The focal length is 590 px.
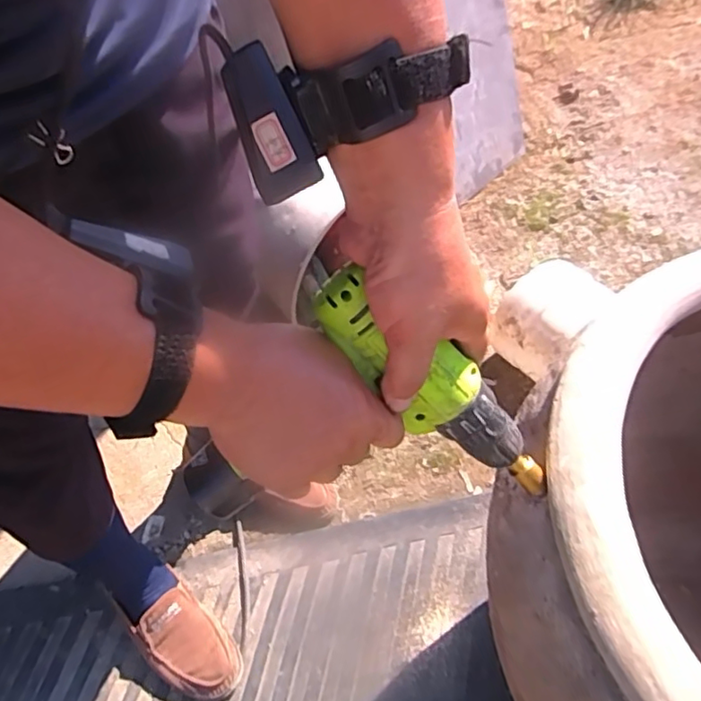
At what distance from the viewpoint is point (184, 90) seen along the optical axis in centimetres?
44.8

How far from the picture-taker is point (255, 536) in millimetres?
860

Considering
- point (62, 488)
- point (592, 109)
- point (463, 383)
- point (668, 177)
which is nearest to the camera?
point (463, 383)

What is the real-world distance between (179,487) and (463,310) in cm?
69.9

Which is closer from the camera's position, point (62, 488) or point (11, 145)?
point (11, 145)

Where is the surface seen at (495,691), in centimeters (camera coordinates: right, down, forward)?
(17.8, 42.5, 72.4)

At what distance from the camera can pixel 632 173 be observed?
4.367ft

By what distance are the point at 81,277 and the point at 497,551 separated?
0.381 m

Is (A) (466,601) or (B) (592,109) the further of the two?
(B) (592,109)

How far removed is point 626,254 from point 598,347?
78.5cm

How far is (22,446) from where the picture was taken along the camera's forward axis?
49.7cm

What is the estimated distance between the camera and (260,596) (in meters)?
0.802

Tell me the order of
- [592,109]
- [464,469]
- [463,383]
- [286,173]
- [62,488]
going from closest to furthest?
[286,173], [463,383], [62,488], [464,469], [592,109]

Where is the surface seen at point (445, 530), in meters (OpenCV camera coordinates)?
(0.133, 0.259, 0.846)

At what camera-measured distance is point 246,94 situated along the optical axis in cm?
29.2

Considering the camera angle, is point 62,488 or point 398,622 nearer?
point 62,488

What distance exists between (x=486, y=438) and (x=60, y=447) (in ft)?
1.246

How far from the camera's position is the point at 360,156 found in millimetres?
313

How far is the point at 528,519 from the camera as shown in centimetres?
44.2

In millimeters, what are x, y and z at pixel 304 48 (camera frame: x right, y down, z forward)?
(-23, -142, 294)

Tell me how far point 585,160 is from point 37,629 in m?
1.366

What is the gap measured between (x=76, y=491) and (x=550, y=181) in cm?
114.2

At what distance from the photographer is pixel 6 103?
332 millimetres
